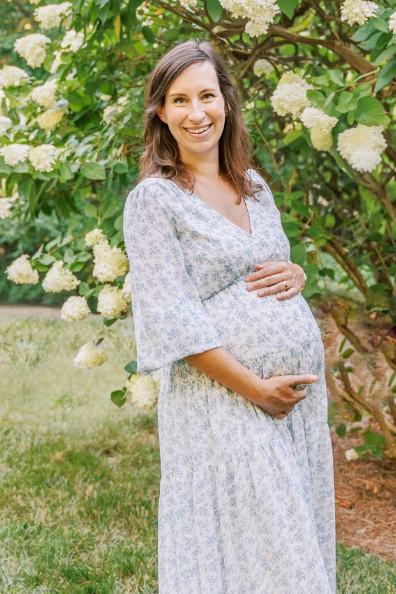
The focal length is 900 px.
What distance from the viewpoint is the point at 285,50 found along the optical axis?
4738 mm

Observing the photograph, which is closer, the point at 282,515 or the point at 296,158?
the point at 282,515

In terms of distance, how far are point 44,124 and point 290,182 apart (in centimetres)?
114

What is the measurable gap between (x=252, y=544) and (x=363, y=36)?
5.75ft

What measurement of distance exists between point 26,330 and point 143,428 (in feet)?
12.1

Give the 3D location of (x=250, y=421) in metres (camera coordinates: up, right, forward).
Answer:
(-0.31, 0.13, 2.32)

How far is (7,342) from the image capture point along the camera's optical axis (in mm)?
9173

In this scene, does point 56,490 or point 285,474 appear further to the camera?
point 56,490

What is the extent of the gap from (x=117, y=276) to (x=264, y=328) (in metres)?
1.50

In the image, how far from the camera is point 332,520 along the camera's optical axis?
262 centimetres

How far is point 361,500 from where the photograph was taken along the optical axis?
468cm

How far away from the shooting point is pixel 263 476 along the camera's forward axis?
2.29m

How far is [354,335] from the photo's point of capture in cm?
470

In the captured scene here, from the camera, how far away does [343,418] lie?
4.80 meters

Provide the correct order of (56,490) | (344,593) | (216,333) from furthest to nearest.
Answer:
(56,490) > (344,593) > (216,333)

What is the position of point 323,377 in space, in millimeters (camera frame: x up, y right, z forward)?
(-217, 342, 2496)

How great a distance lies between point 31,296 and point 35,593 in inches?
386

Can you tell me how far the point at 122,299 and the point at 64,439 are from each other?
2.43 m

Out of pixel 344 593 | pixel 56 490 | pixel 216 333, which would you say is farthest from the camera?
pixel 56 490

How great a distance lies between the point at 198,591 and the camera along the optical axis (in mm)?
2337

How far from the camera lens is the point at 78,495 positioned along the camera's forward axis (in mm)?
4733

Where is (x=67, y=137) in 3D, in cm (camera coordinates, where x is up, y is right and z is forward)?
(72, -59, 403)

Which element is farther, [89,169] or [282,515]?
[89,169]
